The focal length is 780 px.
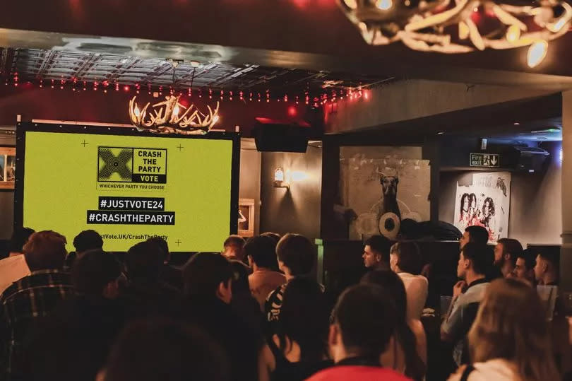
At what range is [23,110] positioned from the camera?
11.0m

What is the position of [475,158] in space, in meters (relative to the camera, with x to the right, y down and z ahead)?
(3.55, -0.60, 14.66)

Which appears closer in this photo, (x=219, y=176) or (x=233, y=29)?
(x=233, y=29)

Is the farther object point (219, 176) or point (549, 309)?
point (219, 176)

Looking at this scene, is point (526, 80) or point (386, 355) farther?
point (526, 80)

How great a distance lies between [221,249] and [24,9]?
608 centimetres

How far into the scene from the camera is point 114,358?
1238 mm

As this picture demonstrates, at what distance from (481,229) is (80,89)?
682cm

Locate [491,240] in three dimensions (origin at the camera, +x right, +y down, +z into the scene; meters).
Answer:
(4.28, 1.05, 16.33)

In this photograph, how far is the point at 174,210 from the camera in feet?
34.8

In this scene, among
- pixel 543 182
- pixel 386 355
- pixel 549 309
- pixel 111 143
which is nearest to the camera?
pixel 386 355

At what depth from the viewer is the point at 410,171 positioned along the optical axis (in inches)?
517

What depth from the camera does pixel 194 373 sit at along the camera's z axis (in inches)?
48.1

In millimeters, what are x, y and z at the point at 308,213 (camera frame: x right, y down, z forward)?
(386, 392, 13172)

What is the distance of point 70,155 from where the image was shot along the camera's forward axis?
33.7 ft

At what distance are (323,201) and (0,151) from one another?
17.2ft

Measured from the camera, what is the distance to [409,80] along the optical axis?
33.9ft

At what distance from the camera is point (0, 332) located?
3.51m

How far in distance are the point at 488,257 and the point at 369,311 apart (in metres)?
2.58

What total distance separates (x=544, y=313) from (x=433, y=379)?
267cm

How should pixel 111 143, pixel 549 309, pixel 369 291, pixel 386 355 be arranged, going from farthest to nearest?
1. pixel 111 143
2. pixel 549 309
3. pixel 386 355
4. pixel 369 291

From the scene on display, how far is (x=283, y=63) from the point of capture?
251 inches

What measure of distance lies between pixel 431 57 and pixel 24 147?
230 inches
